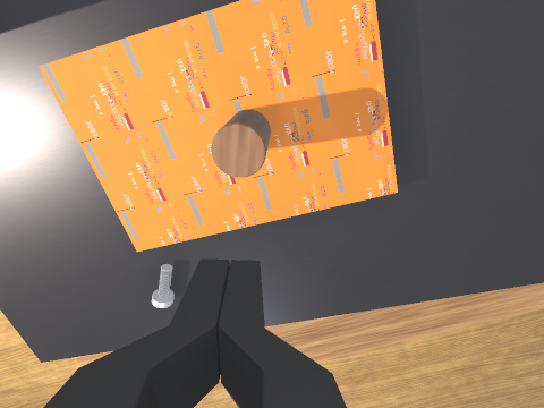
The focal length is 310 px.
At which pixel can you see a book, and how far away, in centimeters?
[218,74], 23.2 centimeters

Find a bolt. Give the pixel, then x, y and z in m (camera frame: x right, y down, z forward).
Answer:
(163,291), at (-0.115, 0.094, 0.331)

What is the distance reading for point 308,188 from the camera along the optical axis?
0.873 feet

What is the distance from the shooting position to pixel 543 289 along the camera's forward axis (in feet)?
1.086

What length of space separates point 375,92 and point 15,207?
357 millimetres

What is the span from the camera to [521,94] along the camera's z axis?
25.2 cm

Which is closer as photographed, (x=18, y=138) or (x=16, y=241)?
(x=18, y=138)

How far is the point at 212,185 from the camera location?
0.881 ft

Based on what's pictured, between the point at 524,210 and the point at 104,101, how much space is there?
38.8 centimetres

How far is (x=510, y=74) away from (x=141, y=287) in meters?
0.408

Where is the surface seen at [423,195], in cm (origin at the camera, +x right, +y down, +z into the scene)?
(14.5, -0.8, 29.2)

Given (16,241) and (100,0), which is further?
(16,241)

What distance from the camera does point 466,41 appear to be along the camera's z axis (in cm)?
23.8

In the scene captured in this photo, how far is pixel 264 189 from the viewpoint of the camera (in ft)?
0.880

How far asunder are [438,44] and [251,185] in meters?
0.186

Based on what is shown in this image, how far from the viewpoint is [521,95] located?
0.252m

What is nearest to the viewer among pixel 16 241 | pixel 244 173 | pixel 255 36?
pixel 244 173

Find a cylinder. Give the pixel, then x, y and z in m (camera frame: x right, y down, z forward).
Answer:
[241,144], at (-0.018, -0.036, 0.187)

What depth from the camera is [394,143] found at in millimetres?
272

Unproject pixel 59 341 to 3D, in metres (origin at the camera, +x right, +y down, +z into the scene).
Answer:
(-0.265, 0.172, 0.391)
